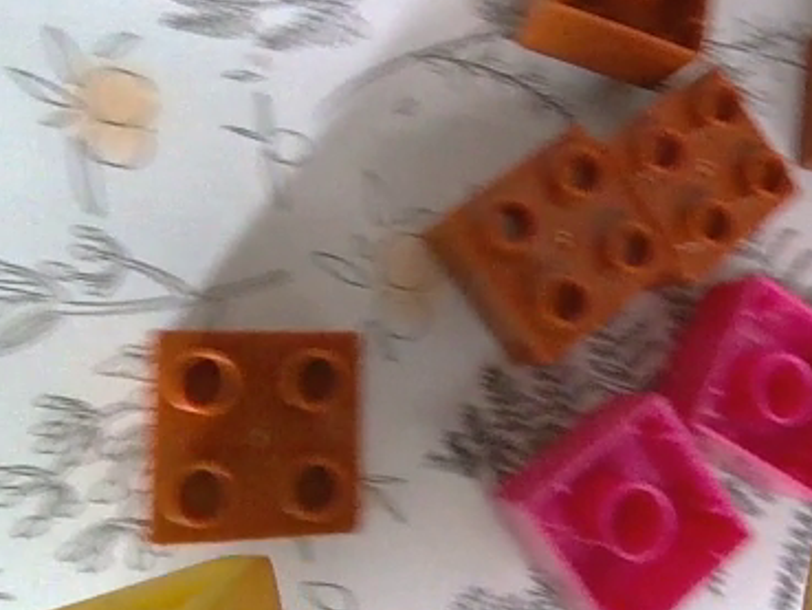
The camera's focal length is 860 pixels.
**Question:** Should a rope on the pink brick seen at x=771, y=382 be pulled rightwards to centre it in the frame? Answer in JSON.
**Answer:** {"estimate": "no"}

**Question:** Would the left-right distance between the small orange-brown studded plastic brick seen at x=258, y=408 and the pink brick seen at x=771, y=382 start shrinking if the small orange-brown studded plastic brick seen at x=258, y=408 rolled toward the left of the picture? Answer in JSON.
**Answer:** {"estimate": "no"}

